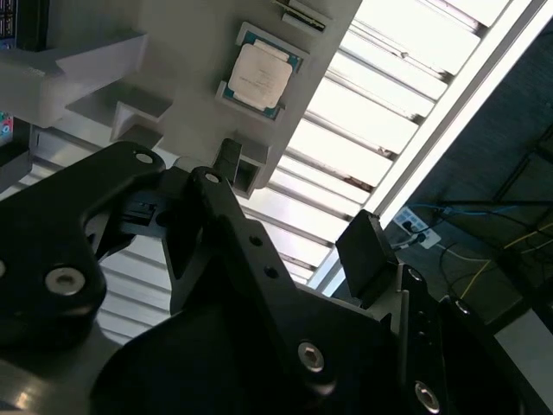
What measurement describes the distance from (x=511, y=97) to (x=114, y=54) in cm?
124.6

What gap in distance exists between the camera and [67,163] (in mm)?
342

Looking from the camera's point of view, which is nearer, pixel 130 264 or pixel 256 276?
pixel 256 276

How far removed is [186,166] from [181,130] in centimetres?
21.1

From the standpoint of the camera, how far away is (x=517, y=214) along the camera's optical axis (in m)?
1.290

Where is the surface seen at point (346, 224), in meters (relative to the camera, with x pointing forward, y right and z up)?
(0.369, 0.077, -0.020)

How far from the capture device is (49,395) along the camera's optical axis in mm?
49

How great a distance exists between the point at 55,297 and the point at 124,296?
433 mm

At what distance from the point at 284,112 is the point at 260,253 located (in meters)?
0.238

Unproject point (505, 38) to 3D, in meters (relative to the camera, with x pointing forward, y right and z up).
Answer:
(0.267, 0.181, 0.132)

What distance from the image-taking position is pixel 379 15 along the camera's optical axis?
0.865 feet

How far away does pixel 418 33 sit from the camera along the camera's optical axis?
0.270m

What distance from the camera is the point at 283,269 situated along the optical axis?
80 mm

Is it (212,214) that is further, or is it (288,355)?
(212,214)

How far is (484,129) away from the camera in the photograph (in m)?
1.143

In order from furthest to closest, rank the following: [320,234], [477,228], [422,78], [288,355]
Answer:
1. [477,228]
2. [320,234]
3. [422,78]
4. [288,355]

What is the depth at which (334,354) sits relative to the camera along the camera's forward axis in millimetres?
65

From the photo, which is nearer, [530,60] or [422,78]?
[422,78]

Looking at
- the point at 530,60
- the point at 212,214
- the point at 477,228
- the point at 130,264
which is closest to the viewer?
the point at 212,214

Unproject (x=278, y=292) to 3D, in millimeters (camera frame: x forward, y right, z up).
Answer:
(72, 1, -18)

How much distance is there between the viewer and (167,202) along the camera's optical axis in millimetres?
100

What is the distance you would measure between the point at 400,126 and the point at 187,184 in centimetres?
25.4

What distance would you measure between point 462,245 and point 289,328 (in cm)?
154.6
